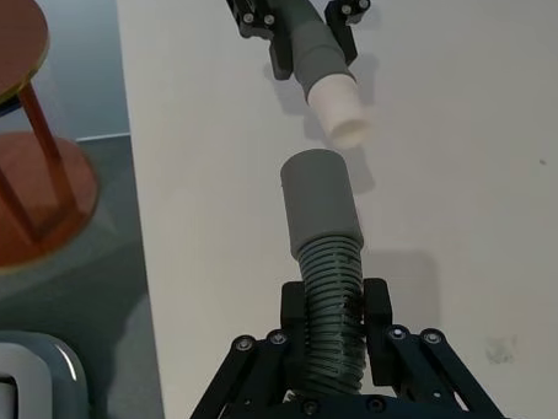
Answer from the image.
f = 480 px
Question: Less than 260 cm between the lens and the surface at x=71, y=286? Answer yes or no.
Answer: Yes

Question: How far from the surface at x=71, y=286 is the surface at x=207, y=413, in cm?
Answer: 111.0 cm

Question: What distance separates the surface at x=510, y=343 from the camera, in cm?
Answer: 27.6 cm

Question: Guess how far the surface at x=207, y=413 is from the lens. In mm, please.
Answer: 125 mm

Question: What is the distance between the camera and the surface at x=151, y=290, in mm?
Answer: 282 mm

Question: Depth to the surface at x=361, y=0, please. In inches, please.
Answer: 9.3 in

